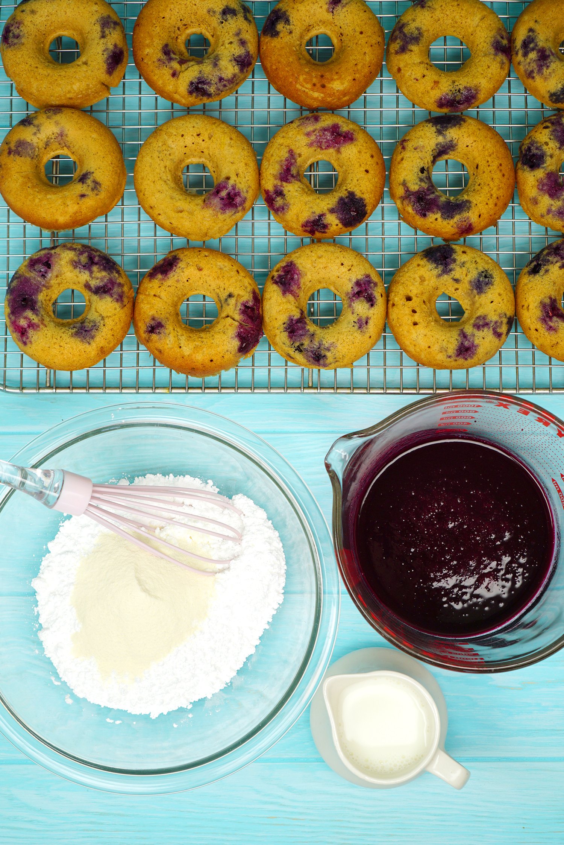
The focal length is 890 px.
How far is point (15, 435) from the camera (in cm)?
59.0
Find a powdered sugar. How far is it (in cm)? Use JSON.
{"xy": [203, 646], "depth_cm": 54.3}
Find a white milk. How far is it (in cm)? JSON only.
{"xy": [384, 726], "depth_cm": 55.9}
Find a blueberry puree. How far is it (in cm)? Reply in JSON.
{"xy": [454, 537], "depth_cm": 50.1}
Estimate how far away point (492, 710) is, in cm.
58.6
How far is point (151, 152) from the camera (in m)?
0.565
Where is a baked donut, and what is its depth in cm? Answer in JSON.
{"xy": [206, 339], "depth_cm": 56.0}
